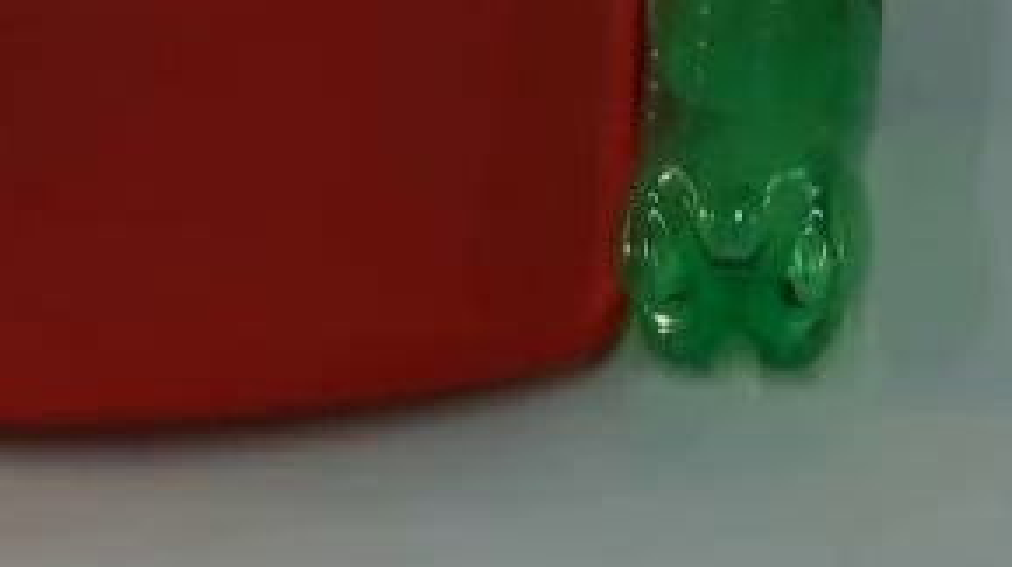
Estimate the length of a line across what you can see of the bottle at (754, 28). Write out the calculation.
Physical span ≈ 5.6 cm
Edges: (653, 22), (877, 36)
Span in pixels = √((877 - 653)² + (36 - 22)²) = 224 px
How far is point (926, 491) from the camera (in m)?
0.490
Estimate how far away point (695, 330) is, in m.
0.503
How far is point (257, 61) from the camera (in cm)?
60.0
